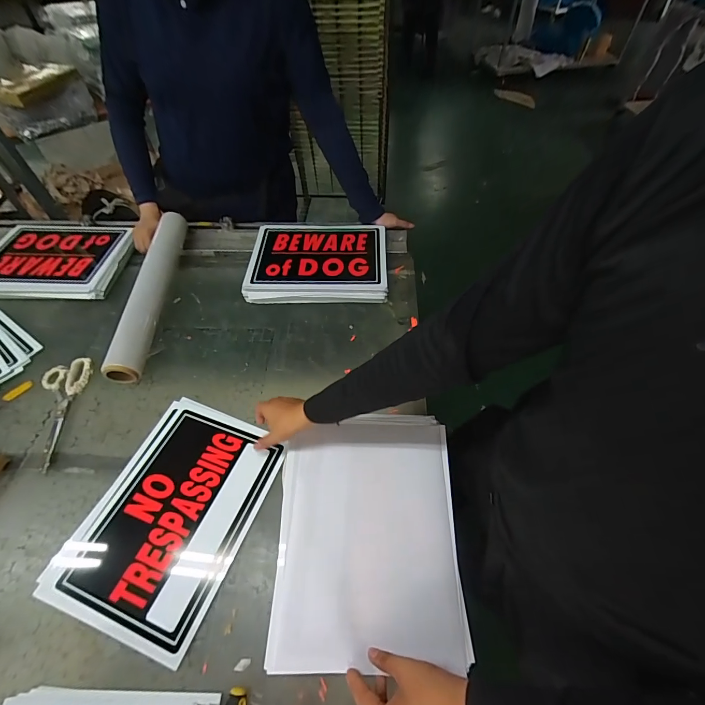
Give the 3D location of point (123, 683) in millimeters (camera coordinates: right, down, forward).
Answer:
(-310, 449, 462)

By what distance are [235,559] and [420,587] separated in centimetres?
29.7

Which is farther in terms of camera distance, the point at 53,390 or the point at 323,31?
the point at 323,31

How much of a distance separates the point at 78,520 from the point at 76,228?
34.84 inches

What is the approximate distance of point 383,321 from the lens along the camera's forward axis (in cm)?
85.2

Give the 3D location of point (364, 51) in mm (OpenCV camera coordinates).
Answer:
(55, -1350, 1602)

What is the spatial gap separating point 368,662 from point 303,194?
2404 mm

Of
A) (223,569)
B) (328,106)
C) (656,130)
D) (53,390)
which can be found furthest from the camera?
(328,106)

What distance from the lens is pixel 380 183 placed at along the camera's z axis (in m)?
2.237

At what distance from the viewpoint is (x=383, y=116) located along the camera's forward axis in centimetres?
183.8

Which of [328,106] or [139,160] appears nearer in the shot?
[328,106]

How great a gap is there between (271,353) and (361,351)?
8.20 inches

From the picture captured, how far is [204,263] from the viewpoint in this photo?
1.008 meters

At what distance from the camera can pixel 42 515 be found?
60.4cm

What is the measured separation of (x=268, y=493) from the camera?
0.608 meters

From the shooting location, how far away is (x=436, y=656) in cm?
44.1

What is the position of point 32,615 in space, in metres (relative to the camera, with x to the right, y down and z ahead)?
(-0.483, 0.398, 0.521)

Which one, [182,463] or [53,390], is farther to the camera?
[53,390]

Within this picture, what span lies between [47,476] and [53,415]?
0.439 feet

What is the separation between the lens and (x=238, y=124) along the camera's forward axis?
953 millimetres

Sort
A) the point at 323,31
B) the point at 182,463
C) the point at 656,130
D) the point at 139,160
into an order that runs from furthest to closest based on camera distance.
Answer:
the point at 323,31, the point at 139,160, the point at 182,463, the point at 656,130

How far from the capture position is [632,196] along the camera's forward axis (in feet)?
0.682

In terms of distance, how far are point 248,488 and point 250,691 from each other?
273 mm
